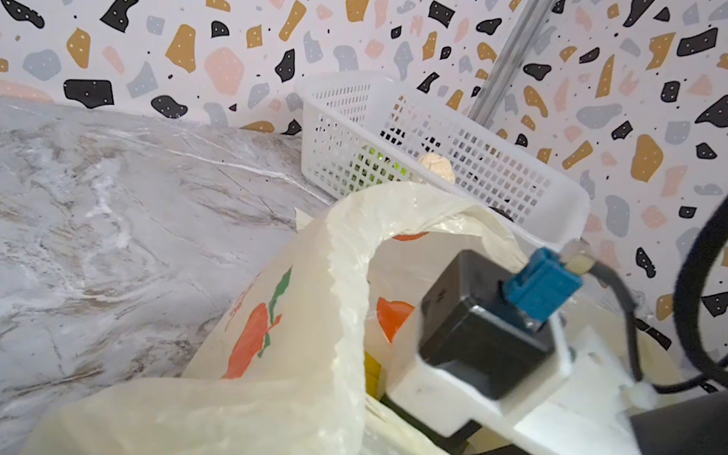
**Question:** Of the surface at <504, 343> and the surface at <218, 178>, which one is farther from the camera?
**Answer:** the surface at <218, 178>

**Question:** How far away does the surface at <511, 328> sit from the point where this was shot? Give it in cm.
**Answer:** 14.4 centimetres

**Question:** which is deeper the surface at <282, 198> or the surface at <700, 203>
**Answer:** the surface at <700, 203>

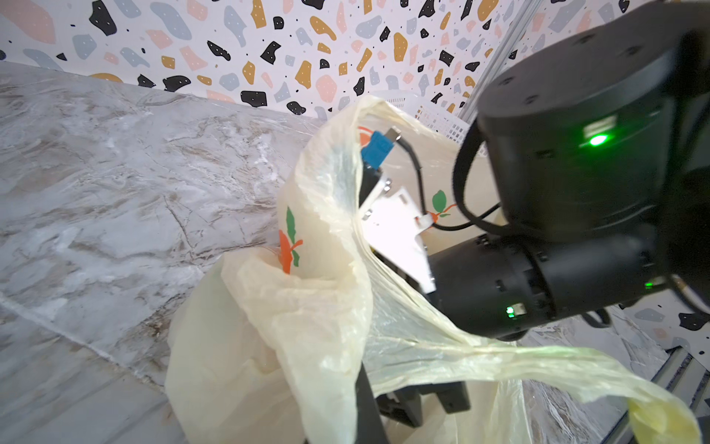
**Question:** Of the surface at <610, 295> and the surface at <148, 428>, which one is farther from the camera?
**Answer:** the surface at <148, 428>

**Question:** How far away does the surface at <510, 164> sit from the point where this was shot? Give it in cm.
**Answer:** 10.0 centimetres

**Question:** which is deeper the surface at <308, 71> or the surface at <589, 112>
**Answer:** the surface at <308, 71>

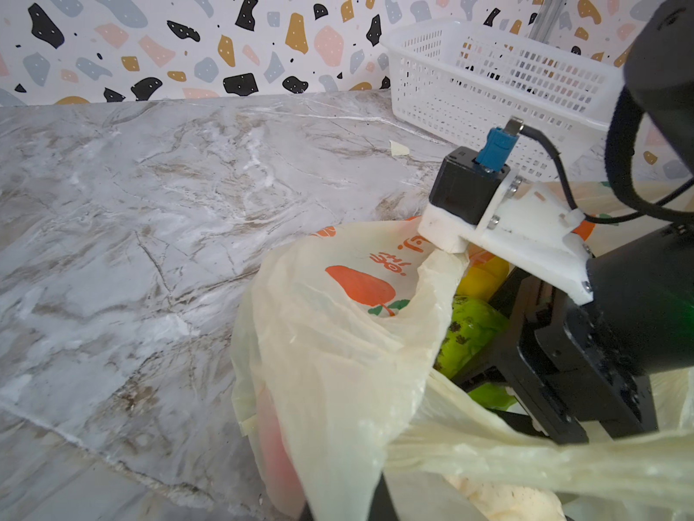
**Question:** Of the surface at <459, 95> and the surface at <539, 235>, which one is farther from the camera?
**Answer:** the surface at <459, 95>

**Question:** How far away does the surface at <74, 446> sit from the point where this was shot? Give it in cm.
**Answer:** 18.8 centimetres

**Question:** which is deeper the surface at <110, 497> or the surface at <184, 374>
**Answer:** the surface at <184, 374>

